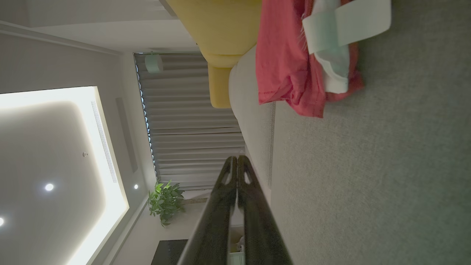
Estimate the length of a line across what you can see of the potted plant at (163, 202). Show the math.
True size ≈ 73.8 cm
Opposite edges: (150, 214), (179, 189)
Size in pixels = √((179 - 150)² + (214 - 189)²) = 38 px
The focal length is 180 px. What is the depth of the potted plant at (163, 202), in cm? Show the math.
Depth = focal length × true size / size in pixels = 180 × 73.8 / 38 = 349.6 cm
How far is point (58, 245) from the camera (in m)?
2.002
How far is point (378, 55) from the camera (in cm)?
12.3
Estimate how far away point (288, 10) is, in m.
0.151
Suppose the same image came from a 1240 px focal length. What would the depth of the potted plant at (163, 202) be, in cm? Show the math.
Depth = focal length × true size / size in pixels = 1240 × 73.8 / 38 = 2408.2 cm
